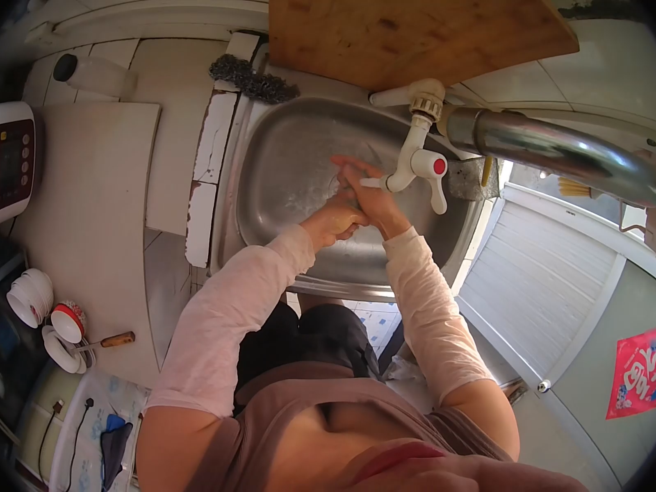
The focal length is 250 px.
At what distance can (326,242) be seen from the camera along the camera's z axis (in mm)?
395

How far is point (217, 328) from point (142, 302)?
1.157 feet

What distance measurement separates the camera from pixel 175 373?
7.86 inches

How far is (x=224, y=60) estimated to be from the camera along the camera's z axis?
270mm

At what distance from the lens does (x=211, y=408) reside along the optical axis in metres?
0.19

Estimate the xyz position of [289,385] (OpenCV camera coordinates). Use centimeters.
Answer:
(-4.9, 17.7, 28.4)

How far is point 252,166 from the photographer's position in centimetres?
44.4

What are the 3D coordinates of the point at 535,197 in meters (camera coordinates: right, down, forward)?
(1.214, -0.281, 1.084)

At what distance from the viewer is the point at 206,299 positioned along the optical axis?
0.31m

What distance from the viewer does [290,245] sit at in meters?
0.36

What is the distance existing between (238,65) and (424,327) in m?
0.50

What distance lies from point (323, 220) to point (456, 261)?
1.151ft

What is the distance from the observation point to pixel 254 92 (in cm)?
30.7

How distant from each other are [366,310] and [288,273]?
1.24 meters

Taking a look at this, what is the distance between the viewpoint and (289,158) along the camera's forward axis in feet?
1.70

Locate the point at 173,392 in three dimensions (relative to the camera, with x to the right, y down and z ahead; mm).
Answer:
(-146, 140, 177)

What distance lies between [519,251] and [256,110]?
149.1 centimetres
